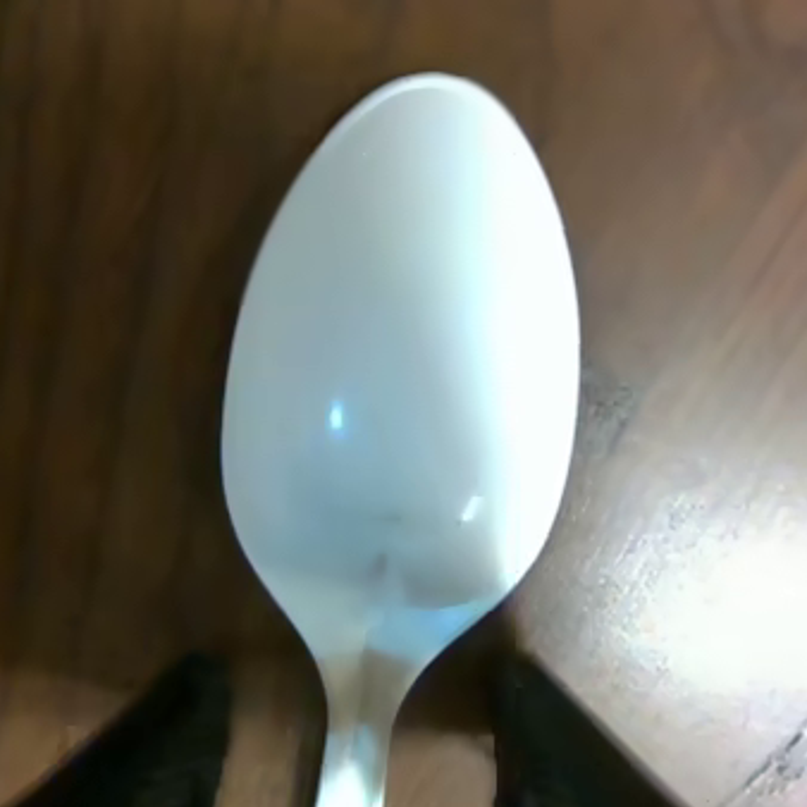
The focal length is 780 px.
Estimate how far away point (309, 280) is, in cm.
7.3
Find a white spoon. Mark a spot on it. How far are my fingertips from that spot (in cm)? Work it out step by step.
Where the fingertips would meet: pixel (354, 711), depth ≈ 9.5 cm
White spoon: pixel (399, 409), depth ≈ 7.5 cm
Ahead = object depth − fingertip depth = 7.5 − 9.5 = -2.0 cm
Right of the fingertips ≈ 0.4 cm
Down from the fingertips ≈ -3.6 cm
Total distance = √(ahead² + right² + down²) = √((-2.0)² + 0.4² + (-3.6)²) = 4.1 cm
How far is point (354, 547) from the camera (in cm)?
8.0
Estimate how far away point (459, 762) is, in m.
0.098
